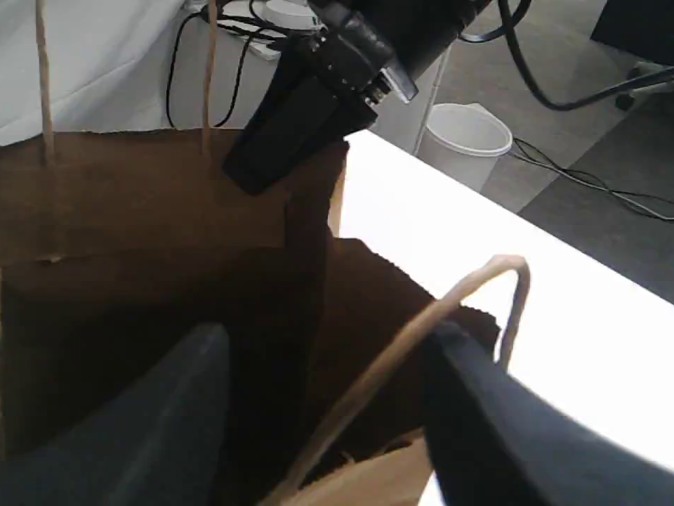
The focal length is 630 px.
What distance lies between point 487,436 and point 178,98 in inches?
60.45

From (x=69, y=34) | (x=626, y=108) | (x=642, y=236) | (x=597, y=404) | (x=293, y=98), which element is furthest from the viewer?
(x=626, y=108)

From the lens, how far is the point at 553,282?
2.214 ft

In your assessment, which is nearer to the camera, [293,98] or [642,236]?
[293,98]

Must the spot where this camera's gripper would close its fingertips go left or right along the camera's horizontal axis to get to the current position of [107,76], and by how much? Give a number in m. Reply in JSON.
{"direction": "left", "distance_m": 0.451}

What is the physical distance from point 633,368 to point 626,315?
0.07 m

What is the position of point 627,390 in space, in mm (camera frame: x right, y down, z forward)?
(256, 120, 578)

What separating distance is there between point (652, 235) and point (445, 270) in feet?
7.09

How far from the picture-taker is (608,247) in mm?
2399

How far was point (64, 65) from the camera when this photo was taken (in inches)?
43.79

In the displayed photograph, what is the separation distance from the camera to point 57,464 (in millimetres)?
68

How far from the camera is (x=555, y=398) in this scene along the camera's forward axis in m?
0.56

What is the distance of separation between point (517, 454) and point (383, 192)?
680mm

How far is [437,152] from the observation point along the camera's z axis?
2.49 meters

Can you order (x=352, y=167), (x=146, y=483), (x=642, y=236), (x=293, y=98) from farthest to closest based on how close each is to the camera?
1. (x=642, y=236)
2. (x=352, y=167)
3. (x=293, y=98)
4. (x=146, y=483)

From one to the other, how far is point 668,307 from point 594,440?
26.46 inches

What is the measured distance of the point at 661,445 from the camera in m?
0.54

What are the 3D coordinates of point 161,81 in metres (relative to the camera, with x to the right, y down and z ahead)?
(-0.394, -0.383, 1.392)

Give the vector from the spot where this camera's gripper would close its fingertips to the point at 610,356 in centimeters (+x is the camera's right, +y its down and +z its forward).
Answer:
(25.5, 7.3, 48.2)

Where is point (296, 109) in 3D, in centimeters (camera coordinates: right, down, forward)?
(-1.8, -6.3, 27.4)

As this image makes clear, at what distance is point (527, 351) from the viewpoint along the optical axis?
1.946ft

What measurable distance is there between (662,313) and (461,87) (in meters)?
2.87

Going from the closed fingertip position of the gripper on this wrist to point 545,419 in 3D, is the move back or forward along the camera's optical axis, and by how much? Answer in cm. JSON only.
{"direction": "back", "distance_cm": 3.8}

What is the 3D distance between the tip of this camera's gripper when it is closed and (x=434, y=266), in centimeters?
55.1

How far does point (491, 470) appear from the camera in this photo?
8.8cm

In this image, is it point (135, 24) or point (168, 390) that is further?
point (135, 24)

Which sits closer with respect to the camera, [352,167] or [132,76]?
[352,167]
